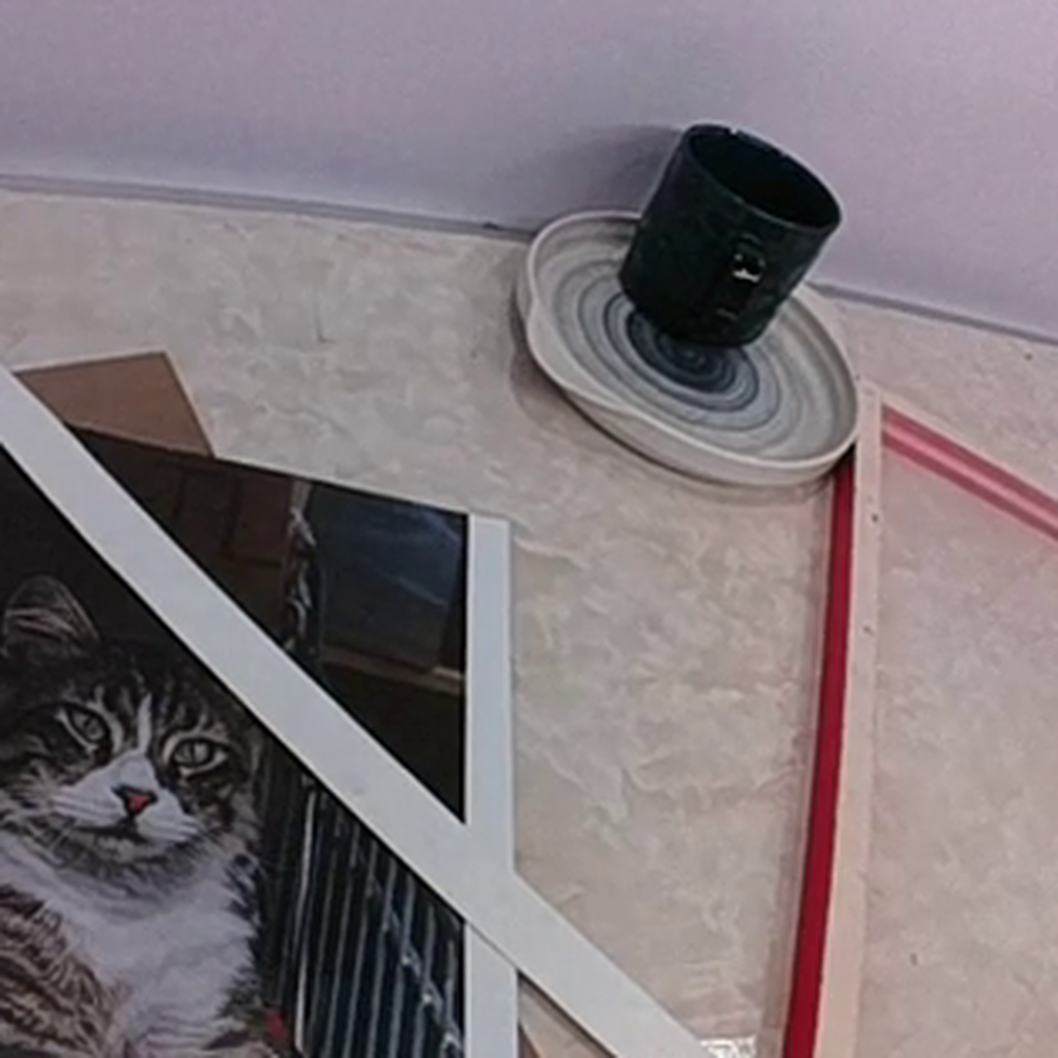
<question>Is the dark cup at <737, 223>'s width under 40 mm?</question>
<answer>no</answer>
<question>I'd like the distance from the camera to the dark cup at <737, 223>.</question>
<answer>Its depth is about 52.4 cm.</answer>
